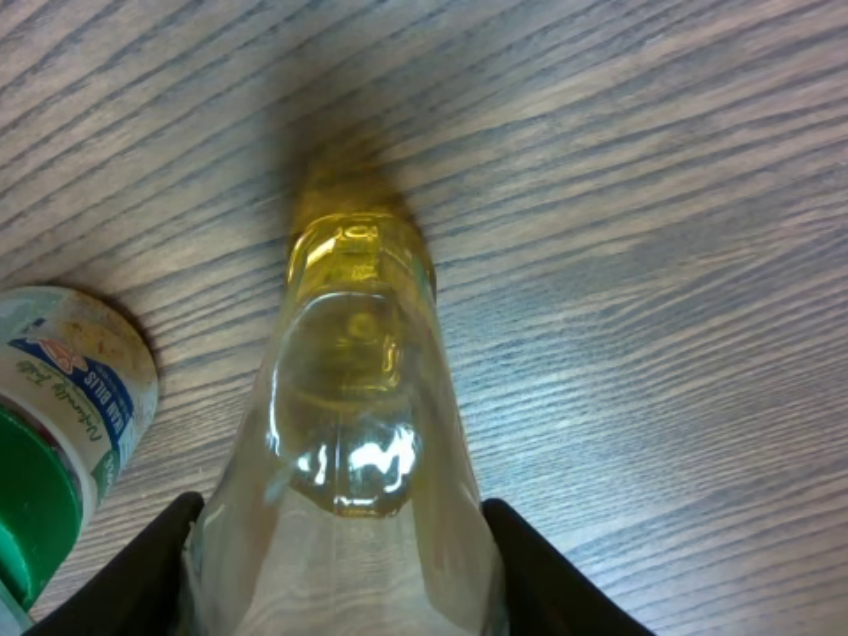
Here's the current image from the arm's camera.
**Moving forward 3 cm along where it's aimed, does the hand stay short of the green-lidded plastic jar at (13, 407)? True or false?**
true

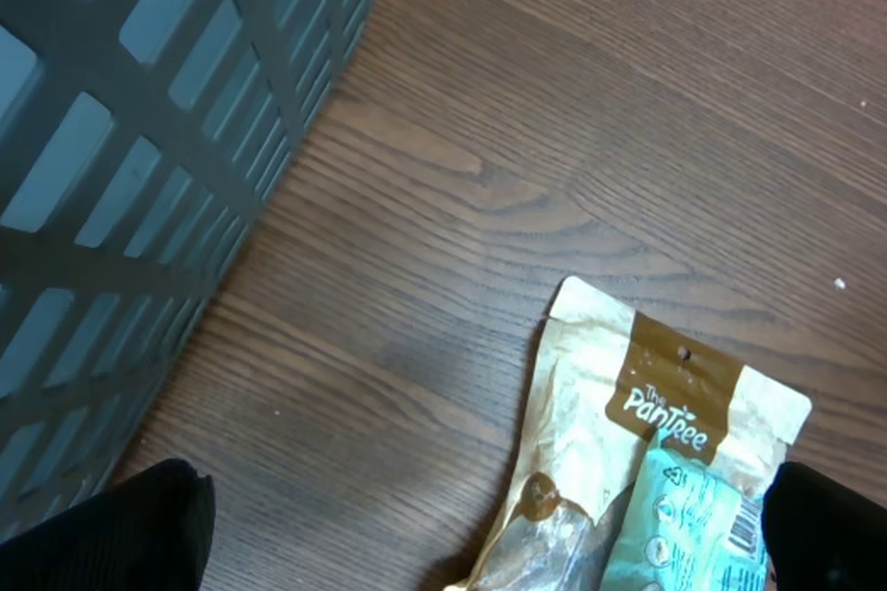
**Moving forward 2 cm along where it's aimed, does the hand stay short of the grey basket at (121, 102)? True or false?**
true

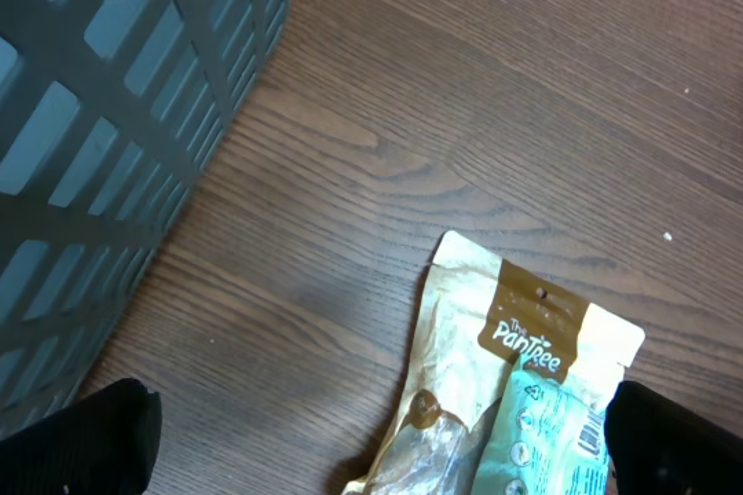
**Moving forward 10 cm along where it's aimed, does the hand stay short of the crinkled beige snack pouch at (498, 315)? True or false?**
true

